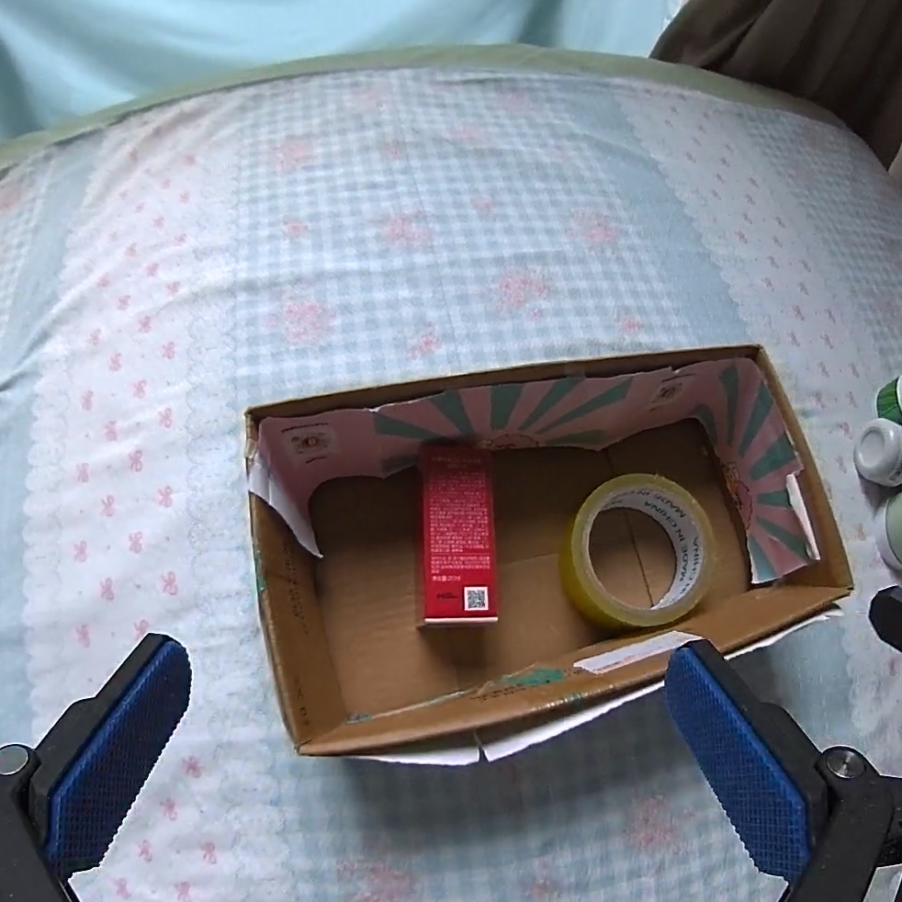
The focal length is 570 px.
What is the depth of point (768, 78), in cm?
61.0
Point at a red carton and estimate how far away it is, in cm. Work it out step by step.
Position in the image: (459, 535)
Edge pixels: (453, 444), (460, 624)
Apparent size = √((460 - 453)² + (624 - 444)²) = 180 px
True size ≈ 10.6 cm
Depth = focal length × true size / apparent size = 570 × 10.6 / 180 = 33.6 cm
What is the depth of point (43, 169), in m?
0.471
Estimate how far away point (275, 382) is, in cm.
39.4
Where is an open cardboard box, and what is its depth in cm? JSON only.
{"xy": [328, 709], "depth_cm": 28.1}
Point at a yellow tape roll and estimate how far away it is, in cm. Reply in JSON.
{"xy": [642, 552], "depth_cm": 36.5}
